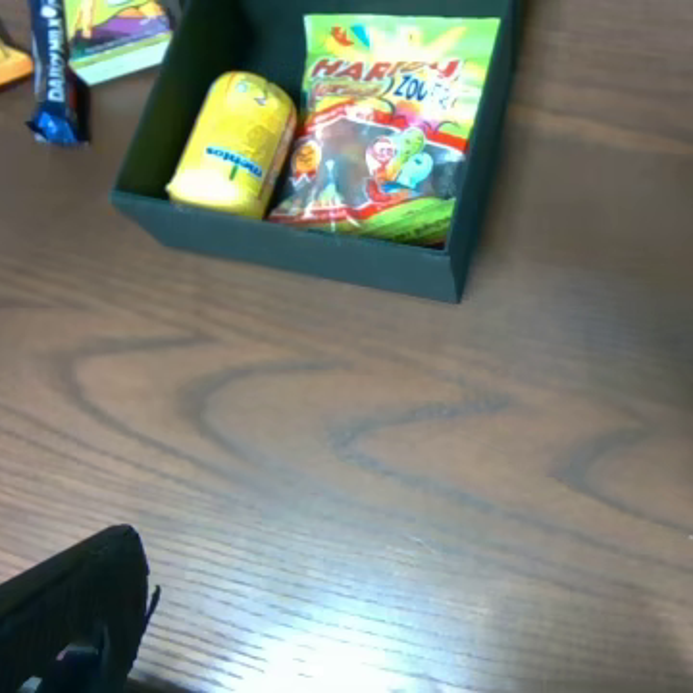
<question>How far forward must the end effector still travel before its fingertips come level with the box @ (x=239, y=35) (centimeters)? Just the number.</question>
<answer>41.2</answer>
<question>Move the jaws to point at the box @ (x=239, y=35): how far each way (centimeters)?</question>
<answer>left 14.4, up 8.7</answer>
